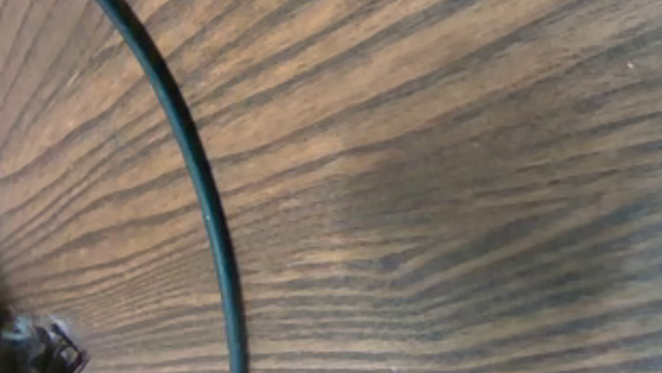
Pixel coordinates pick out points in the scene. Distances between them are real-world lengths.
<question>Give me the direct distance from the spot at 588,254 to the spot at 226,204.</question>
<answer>9.5 centimeters</answer>
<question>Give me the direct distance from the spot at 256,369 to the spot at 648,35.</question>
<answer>15.1 centimeters</answer>
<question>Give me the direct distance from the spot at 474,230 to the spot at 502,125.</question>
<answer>2.2 centimeters</answer>
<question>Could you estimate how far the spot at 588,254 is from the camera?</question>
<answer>10.5 centimeters</answer>
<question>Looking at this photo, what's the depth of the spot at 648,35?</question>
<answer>8.3 centimeters</answer>
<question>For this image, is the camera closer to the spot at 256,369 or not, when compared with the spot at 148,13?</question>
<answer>no</answer>
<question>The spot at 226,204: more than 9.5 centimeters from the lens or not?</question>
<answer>yes</answer>
